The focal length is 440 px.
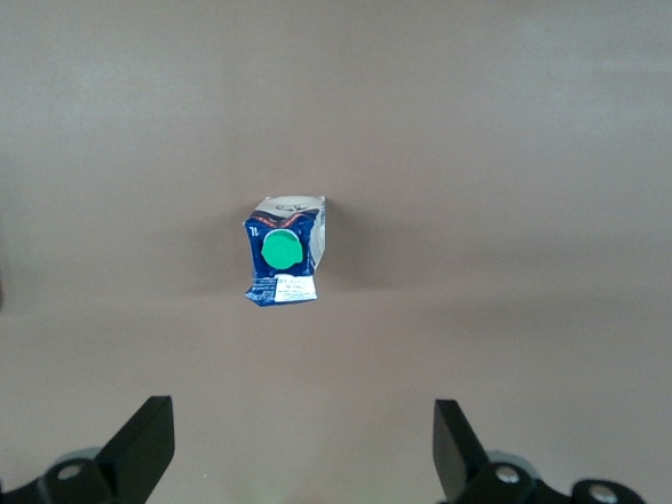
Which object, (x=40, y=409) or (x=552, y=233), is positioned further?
(x=40, y=409)

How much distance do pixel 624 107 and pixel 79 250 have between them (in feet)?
2.32

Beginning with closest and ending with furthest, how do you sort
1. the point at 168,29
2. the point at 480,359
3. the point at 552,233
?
the point at 168,29, the point at 552,233, the point at 480,359

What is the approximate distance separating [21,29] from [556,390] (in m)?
0.82

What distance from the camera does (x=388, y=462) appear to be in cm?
64.5

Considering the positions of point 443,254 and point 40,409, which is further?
point 40,409

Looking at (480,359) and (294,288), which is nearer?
(294,288)

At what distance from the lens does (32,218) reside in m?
0.56

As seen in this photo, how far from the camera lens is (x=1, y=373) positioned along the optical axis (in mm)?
610

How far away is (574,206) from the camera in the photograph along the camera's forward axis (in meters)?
0.56

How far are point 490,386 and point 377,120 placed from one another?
393 mm

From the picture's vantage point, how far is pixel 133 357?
1.988ft

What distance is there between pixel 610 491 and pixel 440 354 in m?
0.53

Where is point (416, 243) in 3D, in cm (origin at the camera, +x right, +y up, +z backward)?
(10.3, 1.1, -57.0)

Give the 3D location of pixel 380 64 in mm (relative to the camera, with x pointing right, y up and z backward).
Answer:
(53, 222, -521)

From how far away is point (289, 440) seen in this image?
636 mm

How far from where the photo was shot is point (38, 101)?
52.9 centimetres

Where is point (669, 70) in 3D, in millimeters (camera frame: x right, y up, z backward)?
(400, 218, -524)

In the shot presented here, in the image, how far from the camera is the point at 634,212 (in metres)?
0.56

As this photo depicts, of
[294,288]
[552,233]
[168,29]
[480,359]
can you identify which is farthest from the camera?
[480,359]

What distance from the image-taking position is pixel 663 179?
0.55 meters

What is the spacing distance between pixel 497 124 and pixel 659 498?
61.2 centimetres

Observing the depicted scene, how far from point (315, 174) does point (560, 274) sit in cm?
34.6
